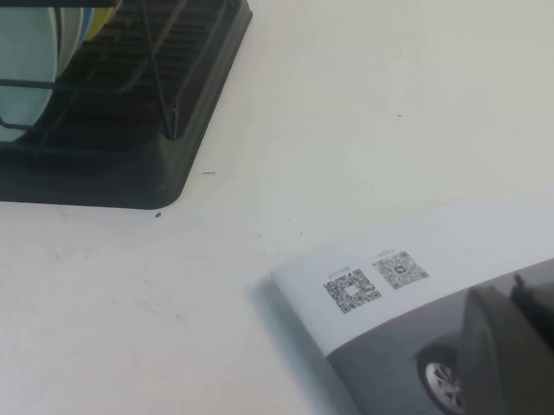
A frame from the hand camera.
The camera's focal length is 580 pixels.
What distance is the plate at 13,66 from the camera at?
33.8 centimeters

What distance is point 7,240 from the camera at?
33.5 centimeters

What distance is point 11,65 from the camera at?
33.8 centimeters

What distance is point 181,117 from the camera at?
37.7 centimeters

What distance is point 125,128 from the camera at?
34.8 centimeters

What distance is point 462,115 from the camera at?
41.9 centimeters

